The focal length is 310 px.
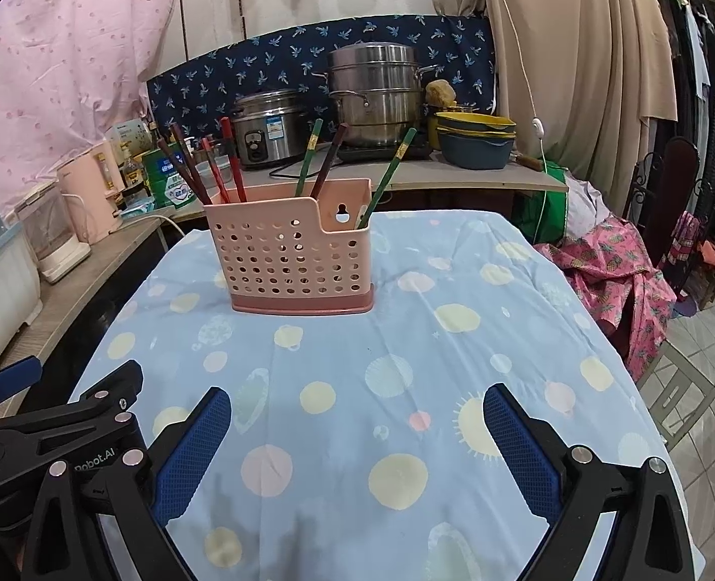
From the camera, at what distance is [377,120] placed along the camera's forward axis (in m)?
0.80

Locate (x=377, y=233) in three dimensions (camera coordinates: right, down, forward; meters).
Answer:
(0.034, -0.099, 0.536)

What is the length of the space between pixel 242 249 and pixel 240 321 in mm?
92

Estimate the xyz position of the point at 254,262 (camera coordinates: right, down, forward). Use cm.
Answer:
(-11.8, -3.2, 34.6)

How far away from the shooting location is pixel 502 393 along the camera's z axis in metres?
0.10

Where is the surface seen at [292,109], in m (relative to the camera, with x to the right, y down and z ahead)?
(-0.208, -0.589, 0.883)

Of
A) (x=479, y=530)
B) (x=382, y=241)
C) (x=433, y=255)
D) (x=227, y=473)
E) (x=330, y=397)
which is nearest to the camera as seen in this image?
(x=479, y=530)

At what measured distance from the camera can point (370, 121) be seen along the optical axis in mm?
798

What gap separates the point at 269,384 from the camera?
0.29 metres

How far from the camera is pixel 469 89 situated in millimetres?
940

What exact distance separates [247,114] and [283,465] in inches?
38.82

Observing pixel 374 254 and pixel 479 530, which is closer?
pixel 479 530

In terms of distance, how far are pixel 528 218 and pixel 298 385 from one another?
89.5 cm

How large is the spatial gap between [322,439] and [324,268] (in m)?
0.18

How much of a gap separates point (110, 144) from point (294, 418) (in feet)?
2.63

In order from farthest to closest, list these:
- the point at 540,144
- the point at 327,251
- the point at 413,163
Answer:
the point at 540,144 → the point at 413,163 → the point at 327,251

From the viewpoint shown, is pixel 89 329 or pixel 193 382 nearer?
pixel 193 382

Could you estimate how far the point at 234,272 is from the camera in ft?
1.18

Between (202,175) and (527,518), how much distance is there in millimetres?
1043

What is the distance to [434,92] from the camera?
2.785 ft

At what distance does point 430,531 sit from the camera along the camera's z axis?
172 millimetres

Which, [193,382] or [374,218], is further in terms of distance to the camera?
[374,218]

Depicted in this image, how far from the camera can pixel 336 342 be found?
0.33 metres
